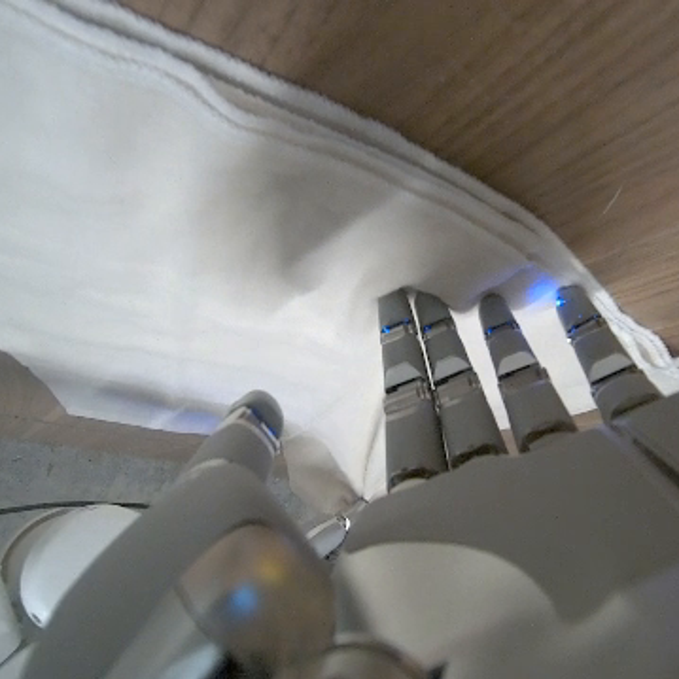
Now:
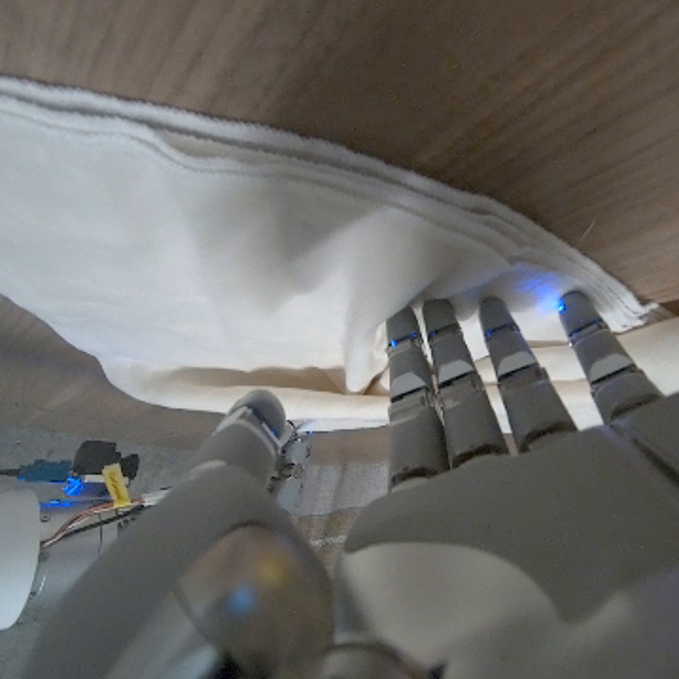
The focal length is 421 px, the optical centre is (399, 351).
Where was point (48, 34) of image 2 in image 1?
out of view
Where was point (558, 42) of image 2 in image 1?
out of view
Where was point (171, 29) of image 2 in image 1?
out of view
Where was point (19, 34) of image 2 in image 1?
out of view
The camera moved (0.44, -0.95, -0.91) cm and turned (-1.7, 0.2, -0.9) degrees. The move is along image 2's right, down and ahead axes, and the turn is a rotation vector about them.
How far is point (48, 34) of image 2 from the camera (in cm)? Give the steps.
Match in image 1: out of view, so can't triangulate
Depth ≈ 9.7 cm
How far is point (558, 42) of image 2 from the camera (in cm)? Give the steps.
Match in image 1: out of view, so can't triangulate
Depth ≈ 9.0 cm
